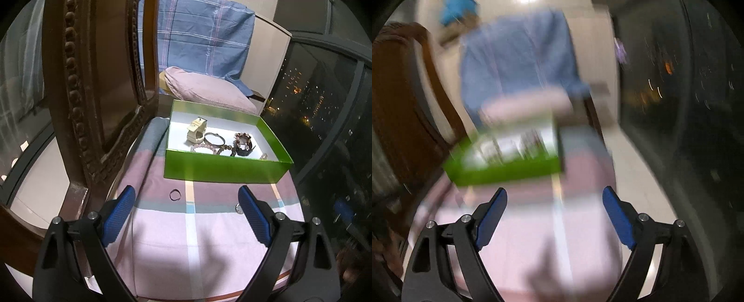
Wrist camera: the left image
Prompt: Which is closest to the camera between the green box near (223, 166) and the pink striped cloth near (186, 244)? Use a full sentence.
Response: Between the pink striped cloth near (186, 244) and the green box near (223, 166), the nearer to the camera turns out to be the pink striped cloth.

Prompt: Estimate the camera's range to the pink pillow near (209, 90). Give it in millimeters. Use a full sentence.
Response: The depth of the pink pillow near (209, 90) is 461 mm.

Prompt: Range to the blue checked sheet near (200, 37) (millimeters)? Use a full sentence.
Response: Relative to the camera, the blue checked sheet near (200, 37) sits at a depth of 780 mm.

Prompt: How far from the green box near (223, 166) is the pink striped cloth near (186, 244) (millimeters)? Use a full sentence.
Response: Between the pink striped cloth near (186, 244) and the green box near (223, 166), the distance is 143 mm.

